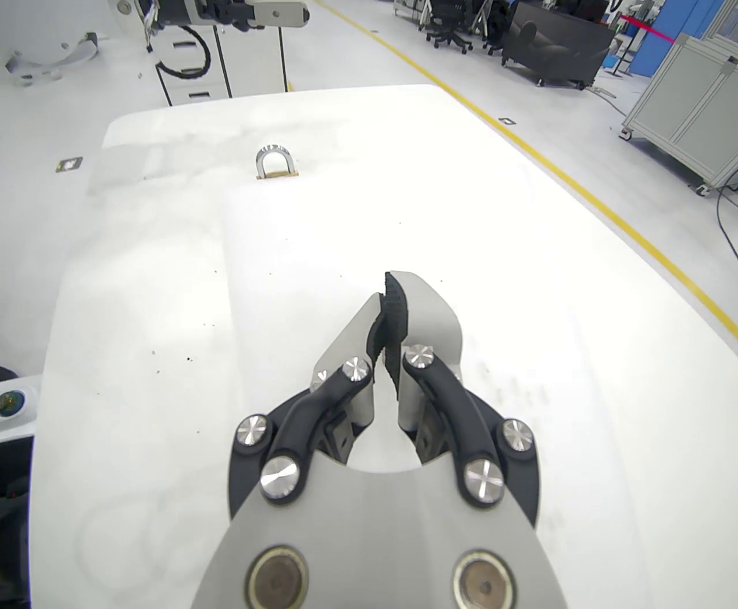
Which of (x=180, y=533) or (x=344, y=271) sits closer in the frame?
(x=180, y=533)

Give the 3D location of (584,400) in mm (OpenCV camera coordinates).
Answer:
(167, 88, 207)

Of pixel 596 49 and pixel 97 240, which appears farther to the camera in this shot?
pixel 596 49

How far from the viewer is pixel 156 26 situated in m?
0.240

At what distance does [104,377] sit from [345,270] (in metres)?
0.215

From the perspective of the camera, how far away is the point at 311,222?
309 mm

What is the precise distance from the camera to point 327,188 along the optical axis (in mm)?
348

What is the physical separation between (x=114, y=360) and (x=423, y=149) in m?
0.452

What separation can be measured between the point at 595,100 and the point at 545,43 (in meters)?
0.872

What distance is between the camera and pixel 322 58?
8.906ft

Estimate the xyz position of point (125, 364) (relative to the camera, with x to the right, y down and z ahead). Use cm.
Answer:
(-19.4, 6.1, 20.4)

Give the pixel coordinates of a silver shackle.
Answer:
(274, 157)

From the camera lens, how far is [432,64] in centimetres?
308.8

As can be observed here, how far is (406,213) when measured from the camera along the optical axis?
0.328 m

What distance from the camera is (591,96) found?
120.50 inches

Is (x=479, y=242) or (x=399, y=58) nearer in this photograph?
(x=479, y=242)

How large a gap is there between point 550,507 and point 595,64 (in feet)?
15.480

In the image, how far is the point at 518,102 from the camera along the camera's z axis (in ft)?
8.549
